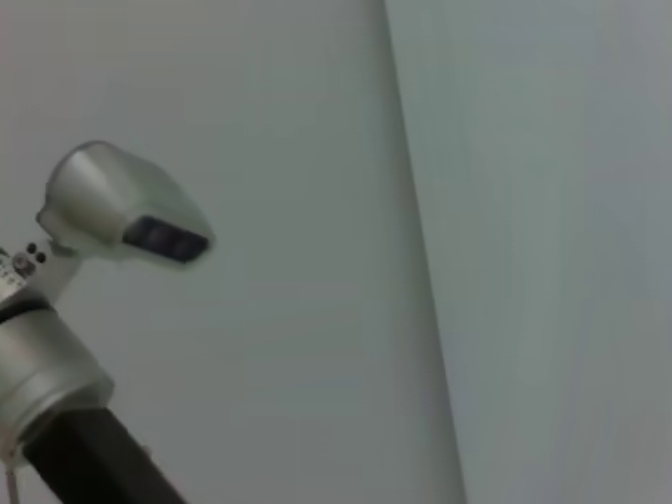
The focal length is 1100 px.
Prompt: how far is it point [90, 108] to point [189, 457]
Answer in cm. Round it.
Response: 27 centimeters or so.

Prompt: Could you estimate how far point [189, 457] is from the camera, in cm? Round it.
Response: Somewhere near 83 centimeters.

Prompt: Estimate the camera's range to point [499, 415]. Answer in cm. Round it.
Response: 82 centimeters or so.

Prompt: What's the distance between point [371, 194] and point [499, 415], in cm? Round it.
Response: Close to 21 centimeters.

Prompt: Along the viewing direction, how far away is point [371, 194], in cm? Round it.
Response: That's 90 centimeters.

Prompt: does point [305, 8] sit further than 67 centimeters away from the lens
Response: Yes.

Prompt: If I'm looking through this camera, how far away is point [90, 108], in cm? Round it.
Response: Its depth is about 81 centimeters.

